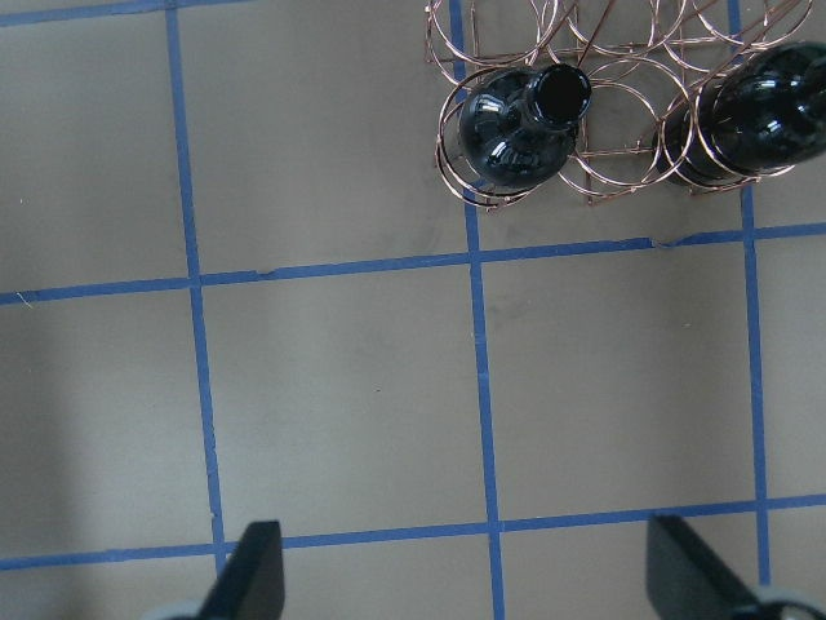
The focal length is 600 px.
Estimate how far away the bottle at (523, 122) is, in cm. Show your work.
Actual span ≈ 6.9 cm
Edges: (463, 103), (574, 139)
Apparent span = √((574 - 463)² + (139 - 103)²) = 117 px
Distance from the camera = focal length × actual span / apparent span = 600 × 6.9 / 117 = 35.4 cm
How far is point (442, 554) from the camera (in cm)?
53.2
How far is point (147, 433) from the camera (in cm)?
52.9
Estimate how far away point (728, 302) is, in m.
0.518
